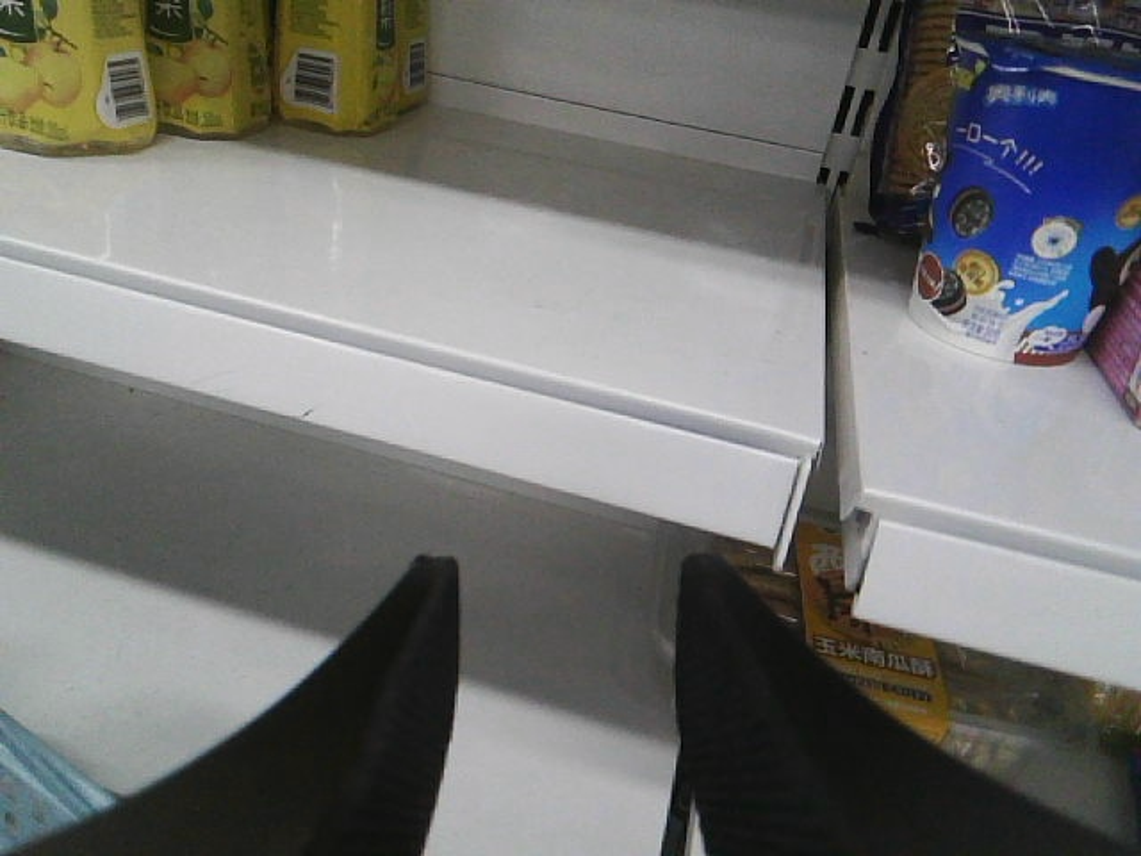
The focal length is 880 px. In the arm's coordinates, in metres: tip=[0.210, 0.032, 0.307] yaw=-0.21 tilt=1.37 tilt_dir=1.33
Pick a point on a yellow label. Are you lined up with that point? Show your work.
Yellow label: pixel (77, 97)
Spot straight below the gripper: (528, 812)
Error right in the picture ≈ -0.201 m
Error up in the picture ≈ 0.301 m
Picture right, in the arm's axes = (cos(yaw), sin(yaw)) = (cos(-0.21), sin(-0.21)) = (0.978, -0.208)
Picture up, in the arm's axes = (-sin(yaw), cos(yaw)) = (0.208, 0.978)
Move = error right × picture right + error up × picture up = -0.201 × (0.978, -0.208) + 0.301 × (0.208, 0.978) = (-0.134, 0.336) m
New position = tip + move = (0.210, 0.032) + (-0.134, 0.336) = (0.076, 0.368) m
Length of the move = √((-0.134)² + 0.336²) = 0.362 m
Lined up (within 0.02 m)? 0.362 ≥ 0.02, so no
